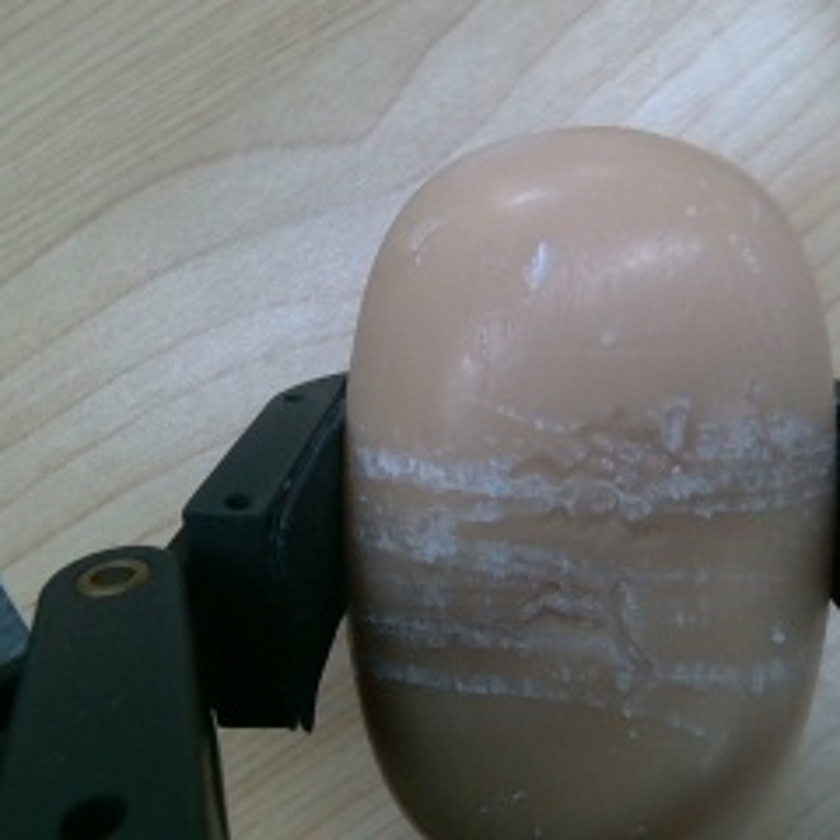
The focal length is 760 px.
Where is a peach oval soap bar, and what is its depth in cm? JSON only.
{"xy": [589, 446], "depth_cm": 6.9}
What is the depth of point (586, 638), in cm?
7.1
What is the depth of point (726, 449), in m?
0.070
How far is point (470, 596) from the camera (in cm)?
7.2
